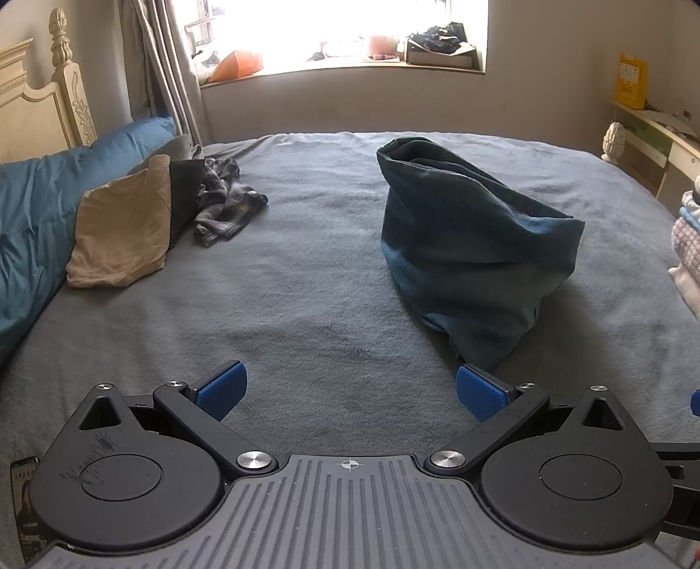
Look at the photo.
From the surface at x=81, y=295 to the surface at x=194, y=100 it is 1.330 meters.
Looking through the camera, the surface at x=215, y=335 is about 0.371 meters away.
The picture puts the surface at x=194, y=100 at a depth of 1.313 meters.
